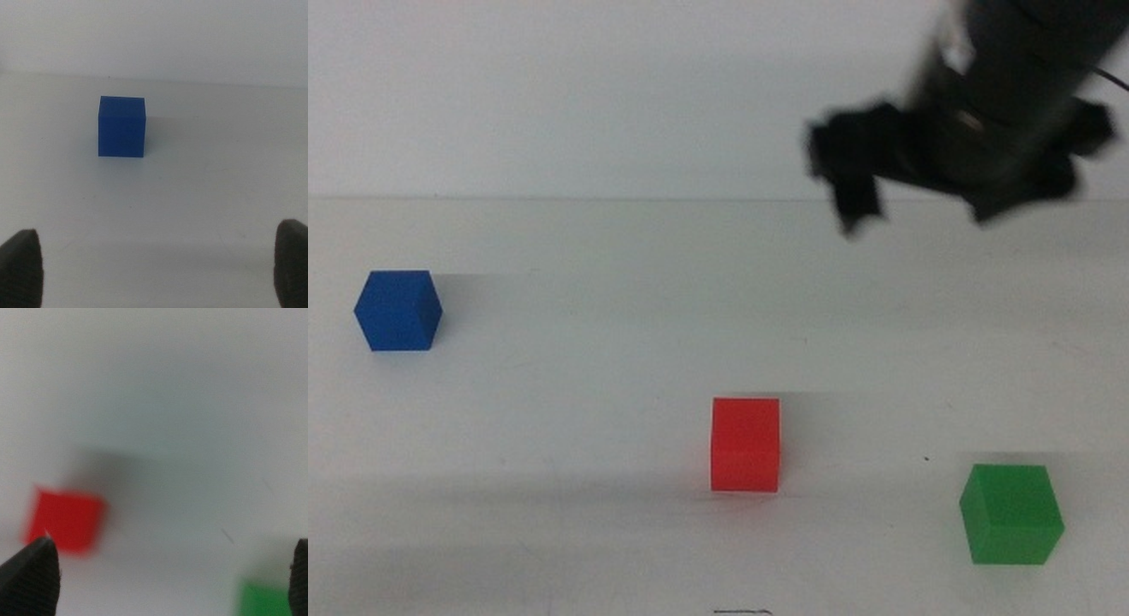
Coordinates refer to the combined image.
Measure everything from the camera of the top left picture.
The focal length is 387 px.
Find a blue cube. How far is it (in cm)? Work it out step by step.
Location: (122, 126)
Edge pixels: (120, 157), (122, 97)
Size in the image = √((122 - 120)² + (157 - 97)²) = 60 px
Physical size ≈ 6.9 cm
Depth = focal length × physical size / size in the image = 387 × 6.9 / 60 = 44.5 cm
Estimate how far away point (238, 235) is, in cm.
34.2
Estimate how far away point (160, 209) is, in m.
0.37
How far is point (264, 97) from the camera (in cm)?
60.6
